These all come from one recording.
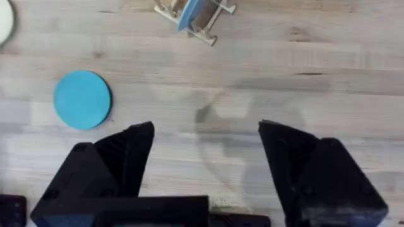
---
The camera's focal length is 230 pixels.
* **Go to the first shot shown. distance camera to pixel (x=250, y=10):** 16.8 in
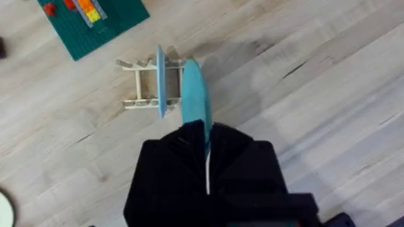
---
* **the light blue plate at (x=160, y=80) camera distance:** 12.0 in
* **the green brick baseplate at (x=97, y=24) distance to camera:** 13.8 in
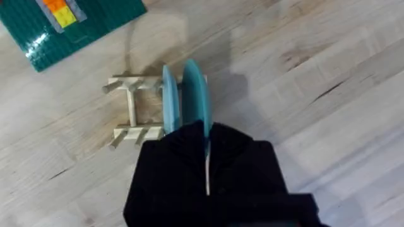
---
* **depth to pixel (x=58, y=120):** 12.3 in
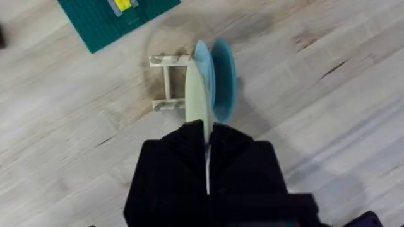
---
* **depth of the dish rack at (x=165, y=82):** 14.4 in
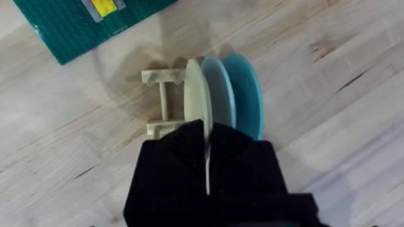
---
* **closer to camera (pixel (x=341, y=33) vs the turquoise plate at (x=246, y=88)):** the turquoise plate at (x=246, y=88)
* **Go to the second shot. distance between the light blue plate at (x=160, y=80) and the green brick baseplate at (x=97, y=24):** 5.8 in
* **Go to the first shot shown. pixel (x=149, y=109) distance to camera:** 17.7 in
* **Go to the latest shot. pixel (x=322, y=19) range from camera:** 12.5 in
